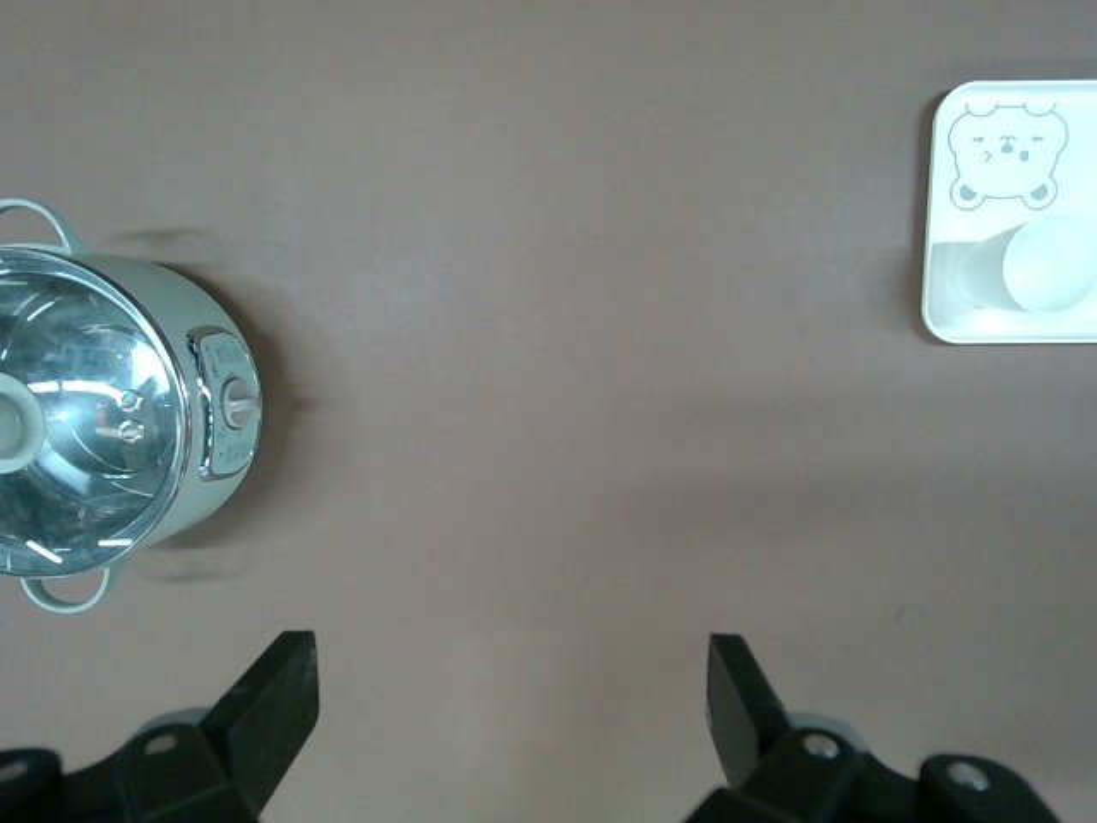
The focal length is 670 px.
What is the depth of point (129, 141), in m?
0.581
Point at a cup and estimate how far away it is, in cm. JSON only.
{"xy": [1049, 266], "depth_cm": 49.8}
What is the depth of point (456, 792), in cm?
65.9
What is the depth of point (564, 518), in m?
0.621
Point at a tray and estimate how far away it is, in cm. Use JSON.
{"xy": [960, 300], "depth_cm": 58.5}
